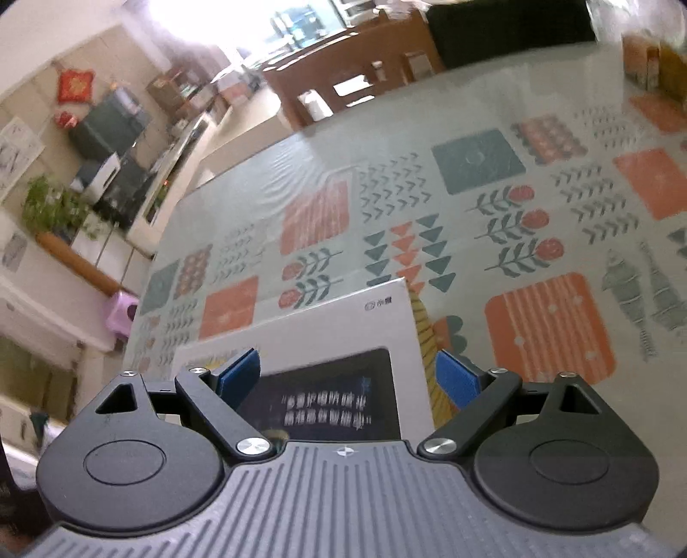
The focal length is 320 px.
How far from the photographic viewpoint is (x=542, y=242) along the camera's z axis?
0.26 m

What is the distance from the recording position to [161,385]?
0.269ft

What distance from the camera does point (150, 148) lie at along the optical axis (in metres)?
2.74

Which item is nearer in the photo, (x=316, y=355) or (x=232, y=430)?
(x=232, y=430)

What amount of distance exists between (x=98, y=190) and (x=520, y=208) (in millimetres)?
2635

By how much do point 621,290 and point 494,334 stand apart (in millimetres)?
127

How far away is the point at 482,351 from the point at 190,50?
4.65 metres

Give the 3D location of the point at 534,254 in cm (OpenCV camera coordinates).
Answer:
(17.2, -2.0, 25.9)

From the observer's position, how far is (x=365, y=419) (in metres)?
0.18

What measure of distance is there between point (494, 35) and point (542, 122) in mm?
343

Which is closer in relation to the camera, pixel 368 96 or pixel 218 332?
pixel 218 332

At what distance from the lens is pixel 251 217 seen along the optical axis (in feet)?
1.64

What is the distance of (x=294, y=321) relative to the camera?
24.7 centimetres

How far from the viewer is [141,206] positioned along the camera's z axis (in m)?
2.25

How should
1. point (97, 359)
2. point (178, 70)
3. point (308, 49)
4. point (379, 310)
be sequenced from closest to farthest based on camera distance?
point (379, 310), point (308, 49), point (97, 359), point (178, 70)

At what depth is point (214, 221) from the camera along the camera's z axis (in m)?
0.56

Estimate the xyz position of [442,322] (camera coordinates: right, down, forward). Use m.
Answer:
(0.082, 0.041, 0.269)

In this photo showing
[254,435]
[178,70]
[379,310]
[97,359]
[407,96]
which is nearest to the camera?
[254,435]

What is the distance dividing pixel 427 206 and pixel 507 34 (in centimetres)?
52.6

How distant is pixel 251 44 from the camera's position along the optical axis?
3.29m

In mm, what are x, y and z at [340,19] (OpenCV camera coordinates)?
(-106, -3283, 3103)

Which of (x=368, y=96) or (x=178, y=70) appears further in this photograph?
(x=178, y=70)

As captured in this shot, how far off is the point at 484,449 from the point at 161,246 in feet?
2.39
